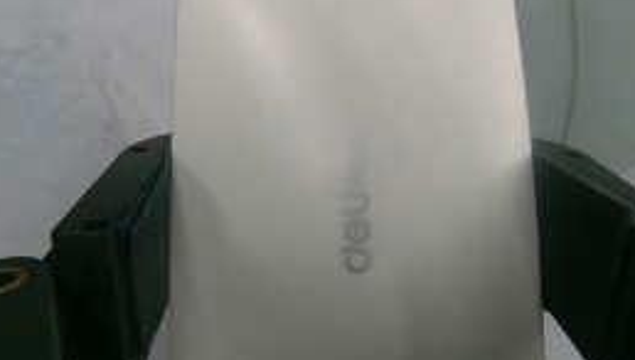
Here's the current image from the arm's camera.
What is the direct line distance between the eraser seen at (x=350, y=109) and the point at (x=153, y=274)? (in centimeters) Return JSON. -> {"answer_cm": 4.0}
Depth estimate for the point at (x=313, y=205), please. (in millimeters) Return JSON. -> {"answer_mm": 86}
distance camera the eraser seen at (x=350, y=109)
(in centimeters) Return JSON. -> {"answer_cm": 8.7}
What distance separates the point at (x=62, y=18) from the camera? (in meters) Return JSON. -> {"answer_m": 0.216}
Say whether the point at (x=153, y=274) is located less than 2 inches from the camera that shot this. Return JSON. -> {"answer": false}
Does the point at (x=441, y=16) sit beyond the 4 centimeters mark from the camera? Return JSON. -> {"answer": true}
